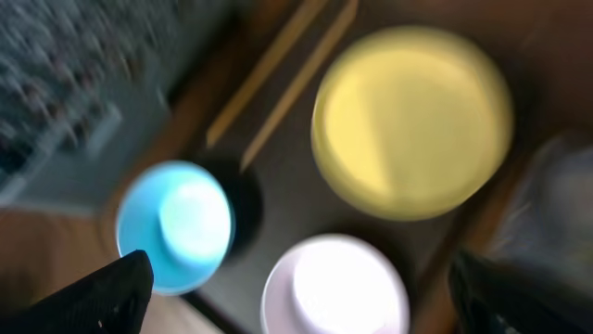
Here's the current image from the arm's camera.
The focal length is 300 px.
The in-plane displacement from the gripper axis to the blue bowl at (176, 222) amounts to 13.1 cm to the left and 12.4 cm down.
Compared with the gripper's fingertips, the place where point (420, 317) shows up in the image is lower.
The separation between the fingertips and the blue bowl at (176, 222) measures 27.2 cm.
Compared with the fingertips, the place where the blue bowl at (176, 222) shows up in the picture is higher.
